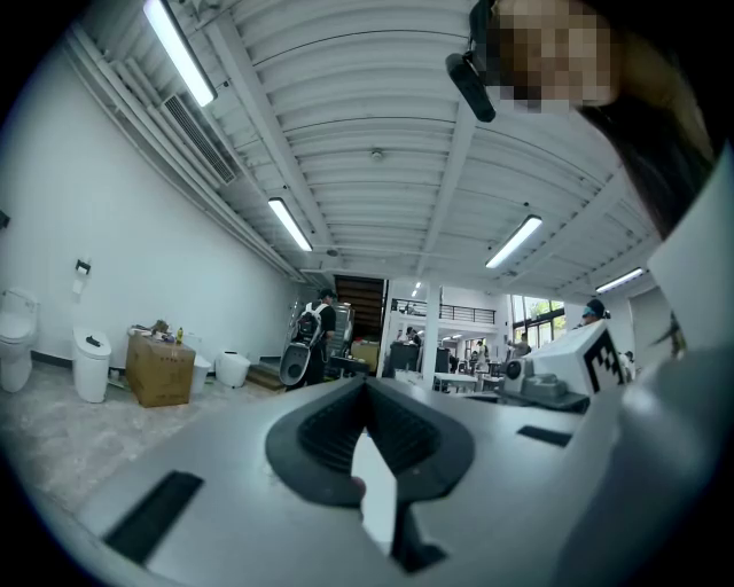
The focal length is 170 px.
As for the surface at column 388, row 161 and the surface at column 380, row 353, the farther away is the surface at column 380, row 353.
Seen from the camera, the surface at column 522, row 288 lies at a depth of three hundred sixteen centimetres.
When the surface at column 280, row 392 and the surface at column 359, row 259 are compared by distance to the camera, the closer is the surface at column 280, row 392.
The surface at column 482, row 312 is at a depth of four hundred sixty-six centimetres.
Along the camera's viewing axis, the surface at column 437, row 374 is two hundred ninety-four centimetres out.
